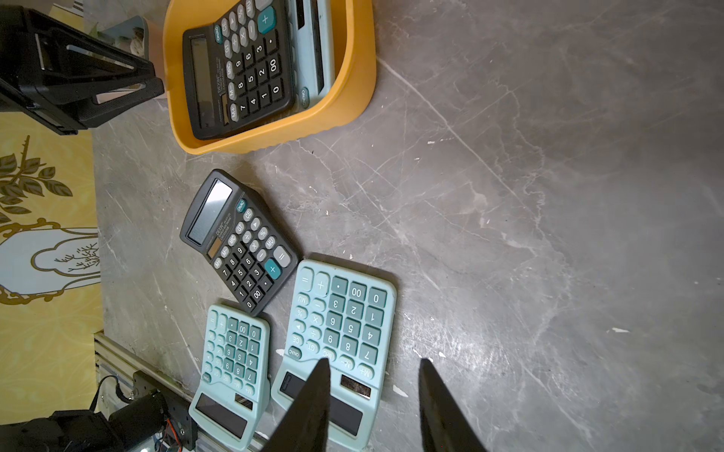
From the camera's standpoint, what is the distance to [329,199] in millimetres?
284

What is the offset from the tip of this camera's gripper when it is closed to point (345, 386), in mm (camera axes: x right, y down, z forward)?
(-24, 98, 159)

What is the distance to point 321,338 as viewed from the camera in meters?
0.27

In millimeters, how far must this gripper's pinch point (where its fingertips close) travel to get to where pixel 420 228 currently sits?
160

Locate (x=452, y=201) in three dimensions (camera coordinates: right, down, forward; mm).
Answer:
(74, -21, 225)

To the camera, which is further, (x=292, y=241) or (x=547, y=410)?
(x=292, y=241)

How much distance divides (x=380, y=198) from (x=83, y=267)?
2.486 feet

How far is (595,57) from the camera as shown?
0.18 meters

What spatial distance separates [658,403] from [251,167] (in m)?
0.43

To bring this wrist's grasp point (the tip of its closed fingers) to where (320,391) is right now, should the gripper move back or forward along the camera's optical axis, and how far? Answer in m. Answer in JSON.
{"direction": "back", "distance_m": 0.017}

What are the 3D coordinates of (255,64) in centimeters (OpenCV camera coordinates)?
(-12.0, -16.0, 26.8)

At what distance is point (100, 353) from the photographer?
595 mm

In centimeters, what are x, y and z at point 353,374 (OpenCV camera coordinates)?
(-1.5, 13.6, 25.1)

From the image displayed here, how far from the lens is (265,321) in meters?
0.33

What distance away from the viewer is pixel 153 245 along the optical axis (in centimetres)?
46.3

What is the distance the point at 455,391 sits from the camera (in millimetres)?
233

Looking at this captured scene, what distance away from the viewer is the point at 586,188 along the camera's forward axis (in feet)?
0.60

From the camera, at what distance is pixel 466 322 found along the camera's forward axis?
226 mm

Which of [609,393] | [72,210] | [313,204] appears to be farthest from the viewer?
[72,210]

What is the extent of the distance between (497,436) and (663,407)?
0.376 ft

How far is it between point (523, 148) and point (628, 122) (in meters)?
0.06

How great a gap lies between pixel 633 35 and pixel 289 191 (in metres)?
0.32

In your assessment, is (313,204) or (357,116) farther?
(313,204)

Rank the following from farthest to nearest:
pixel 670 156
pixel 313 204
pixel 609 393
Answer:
pixel 313 204 → pixel 609 393 → pixel 670 156

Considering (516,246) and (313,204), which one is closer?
(516,246)

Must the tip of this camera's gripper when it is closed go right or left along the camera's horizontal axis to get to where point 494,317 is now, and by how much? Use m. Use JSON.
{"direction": "right", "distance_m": 0.106}

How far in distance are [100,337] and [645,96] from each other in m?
0.96
